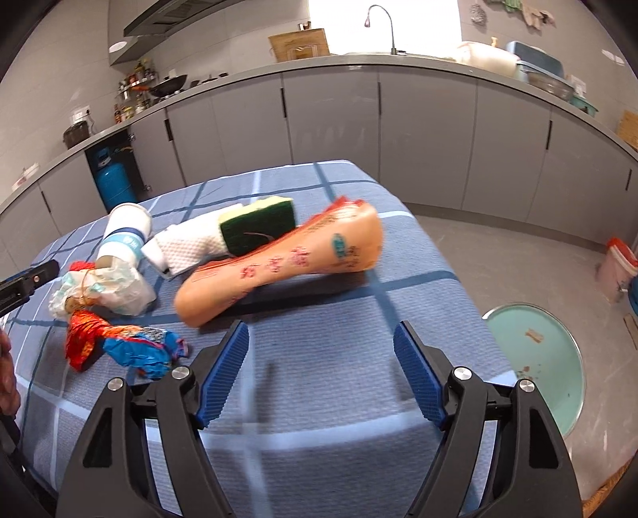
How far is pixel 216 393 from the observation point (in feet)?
0.24

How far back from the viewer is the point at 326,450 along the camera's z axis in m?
0.10

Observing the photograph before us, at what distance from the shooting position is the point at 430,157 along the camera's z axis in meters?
0.94

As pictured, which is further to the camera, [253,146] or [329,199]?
[253,146]

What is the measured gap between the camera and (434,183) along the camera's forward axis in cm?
101.7

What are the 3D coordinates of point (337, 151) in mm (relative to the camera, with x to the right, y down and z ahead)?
(80, -512, 1060)

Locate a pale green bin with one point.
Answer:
(534, 359)

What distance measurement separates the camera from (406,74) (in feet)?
2.40

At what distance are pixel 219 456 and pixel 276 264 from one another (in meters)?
0.13

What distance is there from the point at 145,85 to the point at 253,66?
3.758 ft

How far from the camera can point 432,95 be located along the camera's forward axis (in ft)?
2.48

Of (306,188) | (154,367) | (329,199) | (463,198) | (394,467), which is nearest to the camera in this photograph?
(394,467)

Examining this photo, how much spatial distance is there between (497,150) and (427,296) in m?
1.07

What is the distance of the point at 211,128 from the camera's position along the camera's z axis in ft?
3.68

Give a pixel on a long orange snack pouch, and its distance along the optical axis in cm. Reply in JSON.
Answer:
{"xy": [279, 267], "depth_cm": 15.5}

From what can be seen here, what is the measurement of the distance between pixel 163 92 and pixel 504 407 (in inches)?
79.99

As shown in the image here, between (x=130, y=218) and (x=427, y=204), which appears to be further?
(x=427, y=204)

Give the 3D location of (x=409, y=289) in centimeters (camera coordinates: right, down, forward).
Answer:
(7.2, 2.2, 18.6)

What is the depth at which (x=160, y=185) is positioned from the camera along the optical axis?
1.49 meters
